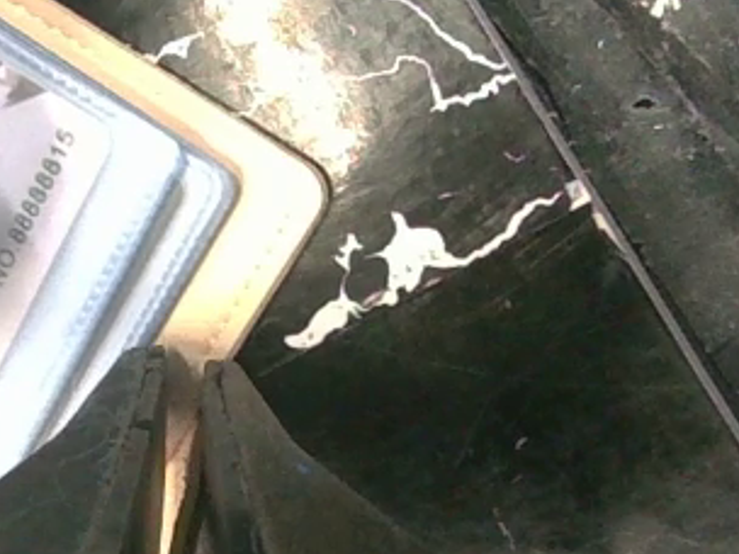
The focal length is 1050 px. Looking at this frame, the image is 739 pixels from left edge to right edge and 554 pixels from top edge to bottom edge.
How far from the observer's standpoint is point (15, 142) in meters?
0.139

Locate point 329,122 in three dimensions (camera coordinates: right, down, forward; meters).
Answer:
(-0.006, -0.021, 0.141)

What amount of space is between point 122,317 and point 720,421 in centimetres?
7.9

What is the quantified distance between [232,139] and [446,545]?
0.211ft

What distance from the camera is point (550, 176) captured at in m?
0.139

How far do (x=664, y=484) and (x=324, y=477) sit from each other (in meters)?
0.062

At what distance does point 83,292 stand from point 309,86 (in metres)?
0.042

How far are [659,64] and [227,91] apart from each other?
0.057m

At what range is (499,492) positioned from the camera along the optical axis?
5.87 inches

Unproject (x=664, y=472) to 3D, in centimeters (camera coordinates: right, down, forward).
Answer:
(3.7, 2.5, 14.5)

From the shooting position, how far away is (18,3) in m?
0.142

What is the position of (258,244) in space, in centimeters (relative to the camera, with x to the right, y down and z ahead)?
(-1.5, -0.4, 14.4)

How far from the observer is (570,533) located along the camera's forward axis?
0.488ft

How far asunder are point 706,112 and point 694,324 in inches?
1.14

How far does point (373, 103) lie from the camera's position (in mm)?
140

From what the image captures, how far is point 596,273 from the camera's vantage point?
0.460 ft

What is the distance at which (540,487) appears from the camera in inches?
5.83

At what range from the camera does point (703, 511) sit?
145mm
